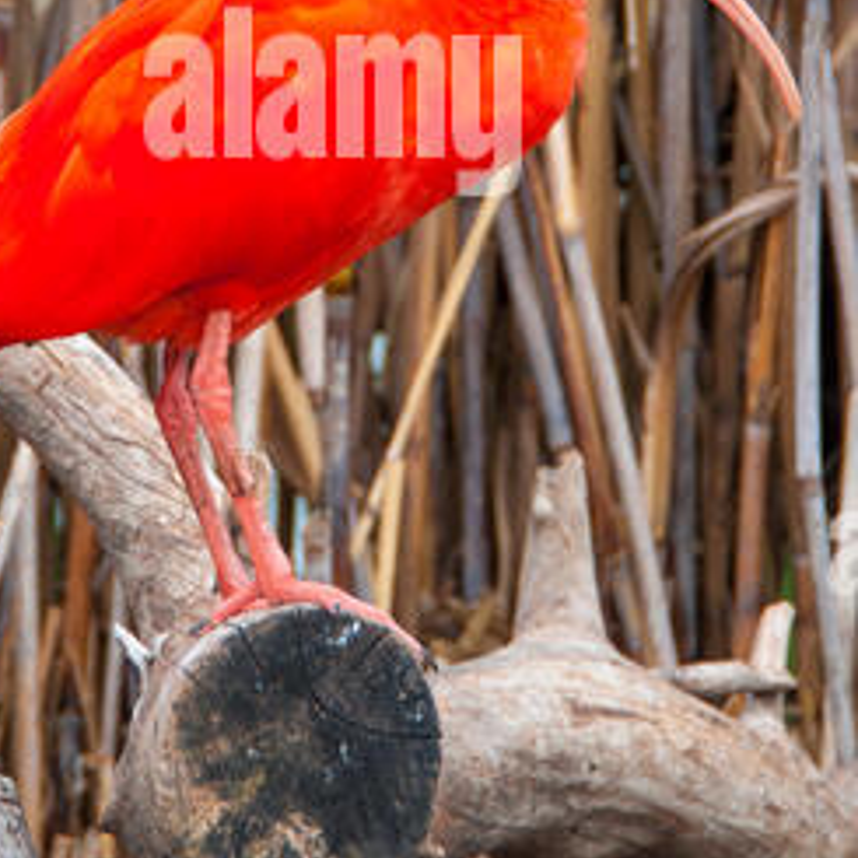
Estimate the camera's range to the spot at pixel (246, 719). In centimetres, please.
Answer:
About 148.3 centimetres.
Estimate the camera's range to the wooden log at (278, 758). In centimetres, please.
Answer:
About 148.5 centimetres.
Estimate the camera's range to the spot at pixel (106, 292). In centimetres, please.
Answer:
About 152.5 centimetres.
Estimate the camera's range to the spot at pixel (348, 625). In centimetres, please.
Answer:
About 149.7 centimetres.
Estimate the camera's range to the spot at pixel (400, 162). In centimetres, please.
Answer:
About 153.1 centimetres.
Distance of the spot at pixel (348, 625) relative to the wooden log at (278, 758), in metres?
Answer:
About 0.063 metres.
